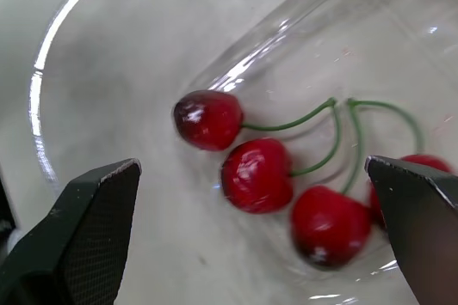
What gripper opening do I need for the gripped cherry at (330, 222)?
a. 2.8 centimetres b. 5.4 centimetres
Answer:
a
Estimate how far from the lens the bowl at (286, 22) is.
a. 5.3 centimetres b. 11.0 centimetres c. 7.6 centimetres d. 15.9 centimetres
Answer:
d
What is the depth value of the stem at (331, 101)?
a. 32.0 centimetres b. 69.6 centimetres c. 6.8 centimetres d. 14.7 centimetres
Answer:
d
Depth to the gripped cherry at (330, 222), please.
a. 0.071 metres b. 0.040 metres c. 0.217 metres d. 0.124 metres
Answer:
d
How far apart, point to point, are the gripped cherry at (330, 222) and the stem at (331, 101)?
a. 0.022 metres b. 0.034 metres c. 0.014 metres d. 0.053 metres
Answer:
d
